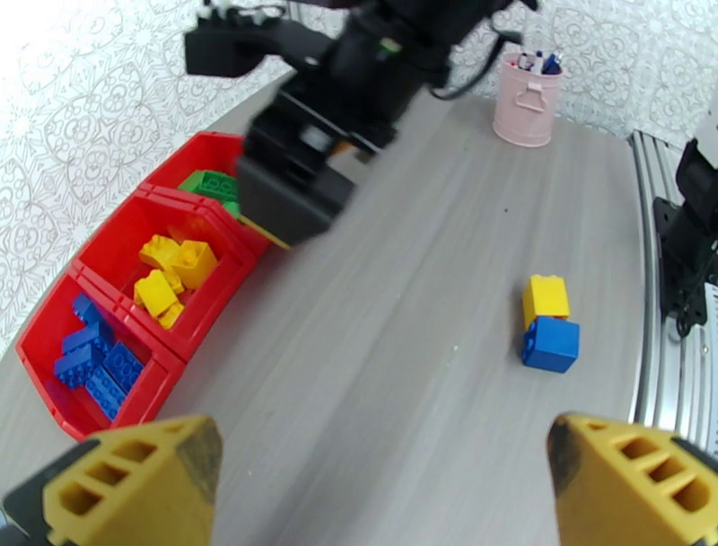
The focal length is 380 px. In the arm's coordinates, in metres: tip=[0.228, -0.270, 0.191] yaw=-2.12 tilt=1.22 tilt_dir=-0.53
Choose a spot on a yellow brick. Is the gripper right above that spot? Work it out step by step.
Yellow brick: at (544, 295)
Going straight down, the gripper lands at: (395, 504)
Offset right in the image ≈ 0.132 m
Offset up in the image ≈ 0.151 m
Image right, in the arm's axes = (cos(yaw), sin(yaw)) = (cos(-2.12), sin(-2.12)) = (-0.522, -0.853)
Image up, in the arm's axes = (-sin(yaw), cos(yaw)) = (0.853, -0.522)
Move = offset right × image right + offset up × image up = 0.132 × (-0.522, -0.853) + 0.151 × (0.853, -0.522) = (0.060, -0.191) m
New position = tip + move = (0.228, -0.270) + (0.060, -0.191) = (0.288, -0.461) m
Length of the move = √(0.060² + (-0.191)²) = 0.200 m
Lined up (within 0.02 m)? 0.200 ≥ 0.02, so no
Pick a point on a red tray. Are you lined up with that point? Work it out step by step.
Red tray: at (158, 372)
Going straight down, the gripper lands at: (395, 504)
Offset right in the image ≈ -0.190 m
Offset up in the image ≈ 0.085 m
Image right, in the arm's axes = (cos(yaw), sin(yaw)) = (cos(-2.12), sin(-2.12)) = (-0.522, -0.853)
Image up, in the arm's axes = (-sin(yaw), cos(yaw)) = (0.853, -0.522)
Move = offset right × image right + offset up × image up = -0.190 × (-0.522, -0.853) + 0.085 × (0.853, -0.522) = (0.172, 0.118) m
New position = tip + move = (0.228, -0.270) + (0.172, 0.118) = (0.400, -0.152) m
Length of the move = √(0.172² + 0.118²) = 0.209 m
Lined up (within 0.02 m)? 0.209 ≥ 0.02, so no
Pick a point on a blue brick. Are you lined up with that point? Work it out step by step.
Blue brick: at (123, 365)
Going straight down, the gripper lands at: (395, 504)
Offset right in the image ≈ -0.250 m
Offset up in the image ≈ 0.094 m
Image right, in the arm's axes = (cos(yaw), sin(yaw)) = (cos(-2.12), sin(-2.12)) = (-0.522, -0.853)
Image up, in the arm's axes = (-sin(yaw), cos(yaw)) = (0.853, -0.522)
Move = offset right × image right + offset up × image up = -0.250 × (-0.522, -0.853) + 0.094 × (0.853, -0.522) = (0.211, 0.164) m
New position = tip + move = (0.228, -0.270) + (0.211, 0.164) = (0.439, -0.106) m
Length of the move = √(0.211² + 0.164²) = 0.267 m
Lined up (within 0.02 m)? 0.267 ≥ 0.02, so no
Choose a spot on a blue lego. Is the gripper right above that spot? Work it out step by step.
Blue lego: at (552, 339)
Going straight down, the gripper lands at: (395, 504)
Offset right in the image ≈ 0.128 m
Offset up in the image ≈ 0.109 m
Image right, in the arm's axes = (cos(yaw), sin(yaw)) = (cos(-2.12), sin(-2.12)) = (-0.522, -0.853)
Image up, in the arm's axes = (-sin(yaw), cos(yaw)) = (0.853, -0.522)
Move = offset right × image right + offset up × image up = 0.128 × (-0.522, -0.853) + 0.109 × (0.853, -0.522) = (0.026, -0.166) m
New position = tip + move = (0.228, -0.270) + (0.026, -0.166) = (0.254, -0.436) m
Length of the move = √(0.026² + (-0.166)²) = 0.168 m
Lined up (within 0.02 m)? 0.168 ≥ 0.02, so no
